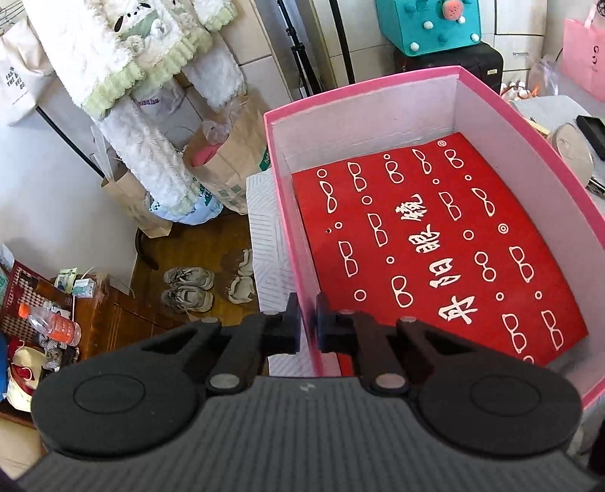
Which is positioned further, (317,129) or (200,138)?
(200,138)

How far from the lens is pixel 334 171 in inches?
11.18

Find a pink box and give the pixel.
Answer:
(287, 211)

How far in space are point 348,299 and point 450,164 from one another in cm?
17.2

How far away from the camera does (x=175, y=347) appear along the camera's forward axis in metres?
0.076

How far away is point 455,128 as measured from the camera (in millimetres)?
271

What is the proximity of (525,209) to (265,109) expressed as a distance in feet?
3.412

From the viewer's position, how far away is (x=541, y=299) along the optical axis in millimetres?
166

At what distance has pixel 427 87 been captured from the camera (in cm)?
23.4

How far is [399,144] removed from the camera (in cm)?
28.3

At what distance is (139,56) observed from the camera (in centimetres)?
41.0

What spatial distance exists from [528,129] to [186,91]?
1136 mm

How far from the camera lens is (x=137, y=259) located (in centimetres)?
114.2

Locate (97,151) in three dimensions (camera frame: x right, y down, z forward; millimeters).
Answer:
(-791, -316, 819)

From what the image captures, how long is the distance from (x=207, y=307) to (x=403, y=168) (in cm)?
92.5

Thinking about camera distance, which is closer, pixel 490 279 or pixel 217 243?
pixel 490 279

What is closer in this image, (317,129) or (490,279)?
(490,279)

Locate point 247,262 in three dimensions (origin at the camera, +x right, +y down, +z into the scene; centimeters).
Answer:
(-22.4, 10.4, 104.6)
